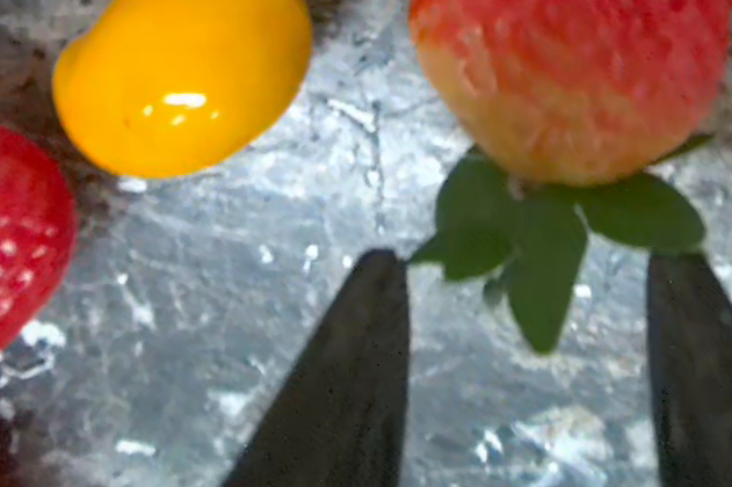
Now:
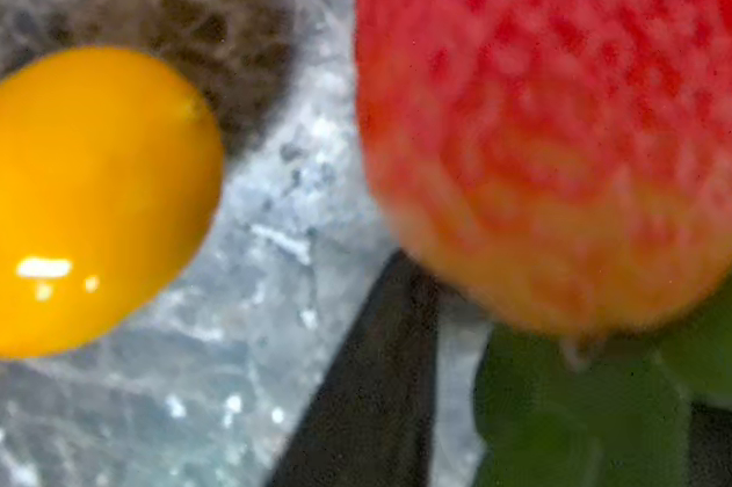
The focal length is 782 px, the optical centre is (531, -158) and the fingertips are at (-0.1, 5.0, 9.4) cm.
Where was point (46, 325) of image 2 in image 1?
[182, 147]
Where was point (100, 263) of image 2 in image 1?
[223, 101]
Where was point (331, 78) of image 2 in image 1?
out of view
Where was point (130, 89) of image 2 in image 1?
out of view
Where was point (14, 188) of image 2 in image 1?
[159, 46]
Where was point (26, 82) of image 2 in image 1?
out of view
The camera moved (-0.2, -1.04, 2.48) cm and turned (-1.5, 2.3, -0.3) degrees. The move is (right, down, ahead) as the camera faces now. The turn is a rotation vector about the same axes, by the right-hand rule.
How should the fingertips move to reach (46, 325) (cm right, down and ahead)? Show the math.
In image 1: (182, 147)
Lens distortion: small
Corrected for the turn = (182, 147) rotated by (1.5, -2.3, 0.3) degrees = (146, 127)
Shift in y = 127 - 325 = -198 px
Pixels from centre = 127 - (-158) = 285 px
Depth = (focal length * move down - pixels from centre * move ahead) / shift = (782 * (-1.04) - 285 * 2.48) / (-198) = (-813.28 - 706.8) / (-198) = -1520.08 / (-198) = 7.7 cm
Right of the camera ~ -4.8 cm
Down from the camera ~ 4.5 cm
Offset = (right, down, depth) - fingertips = (-4.8, 4.5, 7.7) - (-0.1, 5.0, 9.4) = (-4.7, -0.5, -1.7) cm
If I closed now, would that point be between the fingertips? maybe
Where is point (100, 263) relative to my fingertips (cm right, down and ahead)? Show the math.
In image 1: (223, 101)
Lens distortion: small
Corrected for the turn = (223, 101) rotated by (1.5, -2.3, 0.3) degrees = (188, 81)
Shift in y = 81 - 263 = -182 px
Pixels from centre = 81 - (-158) = 239 px
Depth = (focal length * move down - pixels from centre * move ahead) / shift = (782 * (-1.04) - 239 * 2.48) / (-182) = (-813.28 - 592.72) / (-182) = -1406 / (-182) = 7.7 cm
Right of the camera ~ -4.3 cm
Down from the camera ~ 3.9 cm
Offset = (right, down, depth) - fingertips = (-4.3, 3.9, 7.7) - (-0.1, 5.0, 9.4) = (-4.2, -1.1, -1.7) cm
If I closed now, would that point be between the fingertips? maybe
